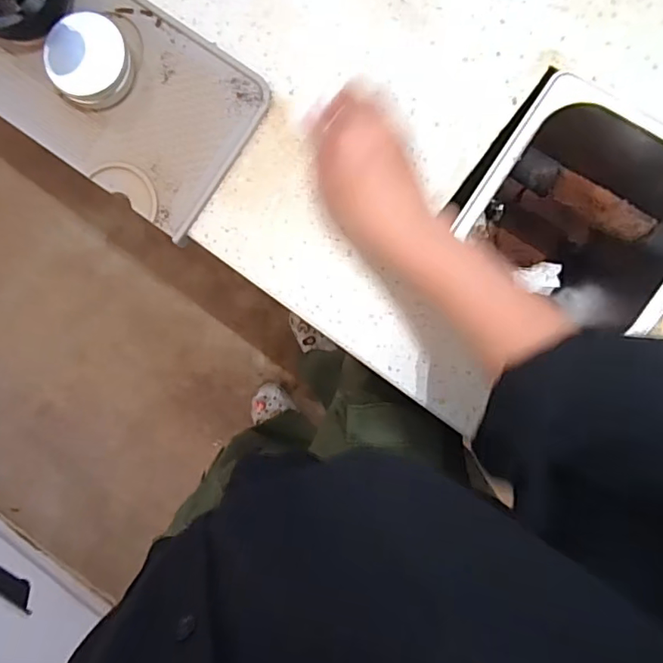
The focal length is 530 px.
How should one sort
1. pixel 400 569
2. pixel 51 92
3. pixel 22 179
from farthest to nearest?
pixel 22 179 → pixel 51 92 → pixel 400 569

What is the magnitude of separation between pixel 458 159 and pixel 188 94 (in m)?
0.217

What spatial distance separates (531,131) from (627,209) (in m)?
0.092

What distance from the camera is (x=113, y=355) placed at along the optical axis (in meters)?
1.188

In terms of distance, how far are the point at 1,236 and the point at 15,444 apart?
511 millimetres

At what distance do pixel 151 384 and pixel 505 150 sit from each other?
998 mm

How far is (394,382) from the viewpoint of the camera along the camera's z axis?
1.428ft

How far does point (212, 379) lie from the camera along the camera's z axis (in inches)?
47.84

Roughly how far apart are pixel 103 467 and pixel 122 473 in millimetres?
49

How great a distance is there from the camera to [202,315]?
1.189 meters

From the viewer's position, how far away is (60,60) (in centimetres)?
36.1

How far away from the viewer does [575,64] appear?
415 millimetres

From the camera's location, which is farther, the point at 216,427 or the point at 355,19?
the point at 216,427

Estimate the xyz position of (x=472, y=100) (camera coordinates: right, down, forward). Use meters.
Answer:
(0.101, -0.176, 0.417)

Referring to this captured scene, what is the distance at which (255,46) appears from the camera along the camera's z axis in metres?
0.401

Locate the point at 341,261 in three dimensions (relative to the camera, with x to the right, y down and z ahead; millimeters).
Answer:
(4, -57, 424)

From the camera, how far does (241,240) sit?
1.371ft

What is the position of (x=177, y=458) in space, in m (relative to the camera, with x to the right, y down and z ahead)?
(-0.380, 0.305, 1.232)

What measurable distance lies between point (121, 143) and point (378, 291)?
0.788ft

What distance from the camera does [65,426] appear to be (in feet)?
3.920

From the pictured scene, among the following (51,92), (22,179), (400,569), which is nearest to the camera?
(400,569)

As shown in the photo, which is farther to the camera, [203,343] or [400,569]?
[203,343]

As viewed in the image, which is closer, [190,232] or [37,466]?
[190,232]
